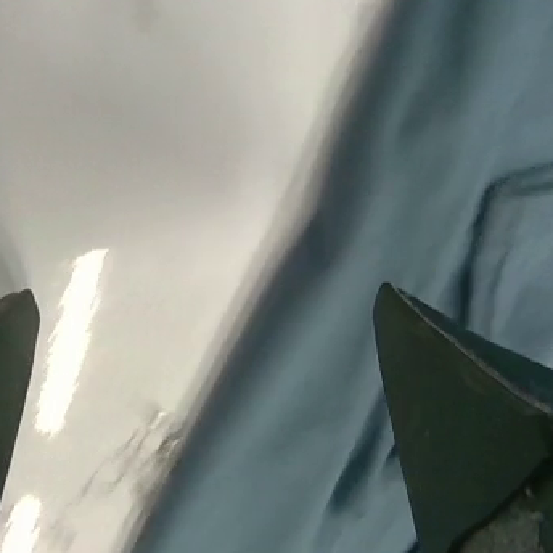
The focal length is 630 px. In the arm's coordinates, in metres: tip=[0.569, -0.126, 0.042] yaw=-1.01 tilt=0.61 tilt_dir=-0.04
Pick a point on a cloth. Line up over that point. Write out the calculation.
Cloth: at (520, 172)
Going straight down, the gripper lands at: (174, 266)
Error right in the picture: about 0.116 m
Error up in the picture: about 0.012 m
Picture right, in the arm's axes = (cos(yaw), sin(yaw)) = (cos(-1.01), sin(-1.01)) = (0.532, -0.847)
Picture up, in the arm's axes = (-sin(yaw), cos(yaw)) = (0.847, 0.532)
Move = error right * picture right + error up * picture up = 0.116 * (0.532, -0.847) + 0.012 * (0.847, 0.532) = (0.072, -0.092) m
New position = tip + move = (0.569, -0.126) + (0.072, -0.092) = (0.641, -0.218) m
Length of the move = sqrt(0.072^2 + (-0.092)^2) = 0.117 m
Lined up already (within 0.02 m)? 0.117 >= 0.02, so no
